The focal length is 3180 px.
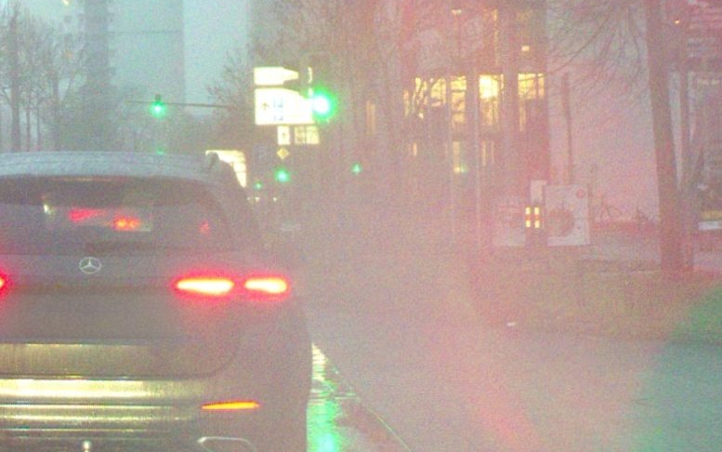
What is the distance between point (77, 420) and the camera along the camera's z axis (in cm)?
1263

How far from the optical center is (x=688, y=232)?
36742 millimetres

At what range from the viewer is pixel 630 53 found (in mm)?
31989

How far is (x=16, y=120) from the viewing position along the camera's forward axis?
12703 mm

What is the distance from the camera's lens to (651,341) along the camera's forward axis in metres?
26.7

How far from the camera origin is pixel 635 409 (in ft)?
65.7
